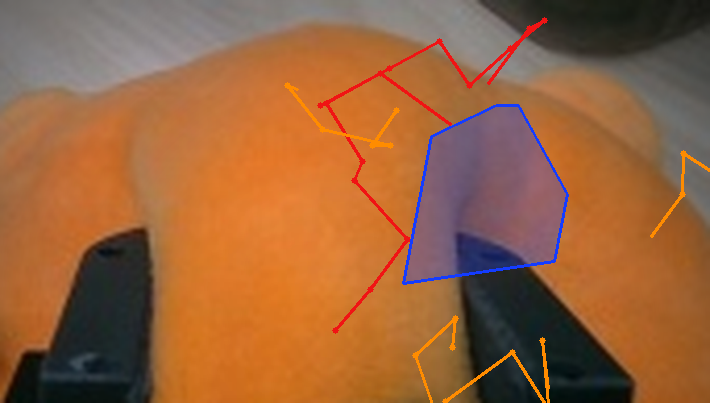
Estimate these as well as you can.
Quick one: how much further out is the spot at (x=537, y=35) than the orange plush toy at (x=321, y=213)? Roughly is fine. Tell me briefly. 0.17m, approximately.
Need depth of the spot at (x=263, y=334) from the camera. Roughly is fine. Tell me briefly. Somewhere near 0.08m.
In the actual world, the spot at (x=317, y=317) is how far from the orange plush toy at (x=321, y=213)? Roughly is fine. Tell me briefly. That's roughly 0.01m.
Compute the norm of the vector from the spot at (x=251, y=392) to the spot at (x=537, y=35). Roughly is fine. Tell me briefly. Approximately 0.20m.
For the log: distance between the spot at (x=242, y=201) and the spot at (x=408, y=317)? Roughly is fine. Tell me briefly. Around 0.02m.
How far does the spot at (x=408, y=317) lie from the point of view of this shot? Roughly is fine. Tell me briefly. Roughly 0.08m.
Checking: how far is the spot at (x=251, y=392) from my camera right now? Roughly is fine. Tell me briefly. 0.07m, roughly.
